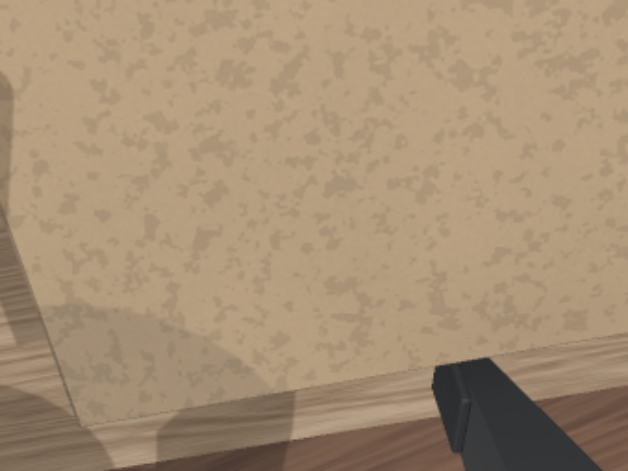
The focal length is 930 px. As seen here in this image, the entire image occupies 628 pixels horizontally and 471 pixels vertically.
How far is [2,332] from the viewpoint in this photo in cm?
22.9

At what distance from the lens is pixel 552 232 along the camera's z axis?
134mm

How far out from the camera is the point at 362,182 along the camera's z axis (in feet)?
0.417

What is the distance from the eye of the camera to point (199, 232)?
0.421ft

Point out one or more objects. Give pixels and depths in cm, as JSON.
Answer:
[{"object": "box", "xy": [360, 45], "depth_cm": 11.7}]

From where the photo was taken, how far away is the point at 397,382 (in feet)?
0.814

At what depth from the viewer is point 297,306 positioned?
0.136 metres

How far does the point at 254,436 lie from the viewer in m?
0.253
